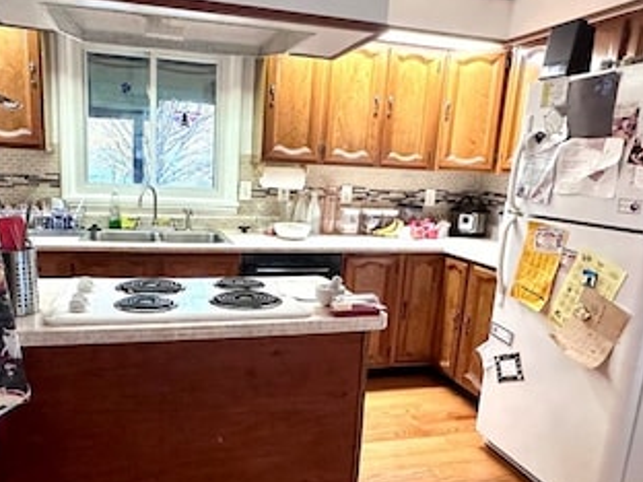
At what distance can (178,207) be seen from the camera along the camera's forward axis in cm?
358

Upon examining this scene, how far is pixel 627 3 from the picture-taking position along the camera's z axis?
2.89m

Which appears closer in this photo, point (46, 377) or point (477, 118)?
point (46, 377)

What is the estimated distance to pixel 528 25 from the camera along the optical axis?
360 cm

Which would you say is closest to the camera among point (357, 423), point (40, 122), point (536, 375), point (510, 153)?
point (357, 423)

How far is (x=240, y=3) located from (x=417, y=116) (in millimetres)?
2261

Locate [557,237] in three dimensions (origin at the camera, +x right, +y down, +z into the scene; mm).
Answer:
(944, -2, 2418)

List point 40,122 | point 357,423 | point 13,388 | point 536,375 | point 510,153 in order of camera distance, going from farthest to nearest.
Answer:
point 510,153 > point 40,122 > point 536,375 > point 357,423 > point 13,388

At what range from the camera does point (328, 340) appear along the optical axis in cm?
176

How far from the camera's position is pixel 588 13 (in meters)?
3.12

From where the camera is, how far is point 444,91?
3792 mm

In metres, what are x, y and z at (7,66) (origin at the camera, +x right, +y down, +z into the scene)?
(-1.66, -0.91, 2.94)

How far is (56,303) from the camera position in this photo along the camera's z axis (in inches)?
65.5

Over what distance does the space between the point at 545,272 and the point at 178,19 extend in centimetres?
174

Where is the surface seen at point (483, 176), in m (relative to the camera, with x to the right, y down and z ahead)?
(1.14, -0.45, 4.26)

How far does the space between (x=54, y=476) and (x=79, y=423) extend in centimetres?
18

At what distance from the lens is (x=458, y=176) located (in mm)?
4232

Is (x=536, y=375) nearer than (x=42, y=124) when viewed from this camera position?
Yes

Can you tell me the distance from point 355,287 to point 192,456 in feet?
6.16

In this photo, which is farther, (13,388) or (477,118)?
(477,118)

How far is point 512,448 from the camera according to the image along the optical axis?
2.65m

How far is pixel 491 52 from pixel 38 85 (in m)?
2.74

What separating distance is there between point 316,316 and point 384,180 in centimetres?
241
